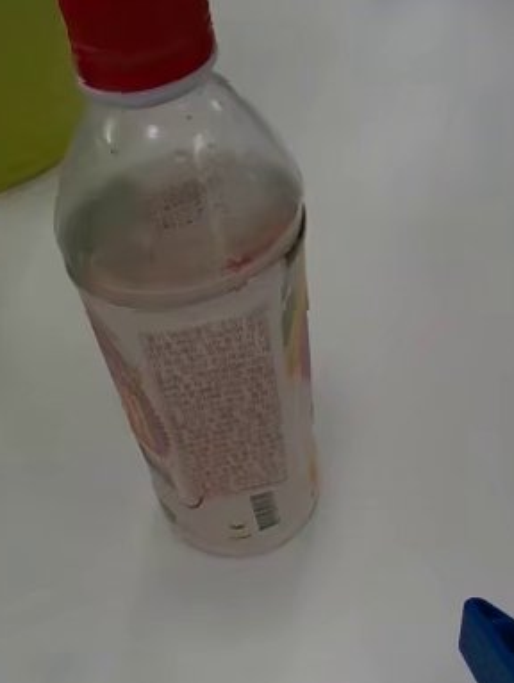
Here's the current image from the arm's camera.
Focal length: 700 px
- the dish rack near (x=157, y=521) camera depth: not in the image
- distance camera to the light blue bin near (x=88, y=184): light blue bin not visible
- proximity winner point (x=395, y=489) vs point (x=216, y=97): point (x=216, y=97)
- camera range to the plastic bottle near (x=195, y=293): 7.0 in
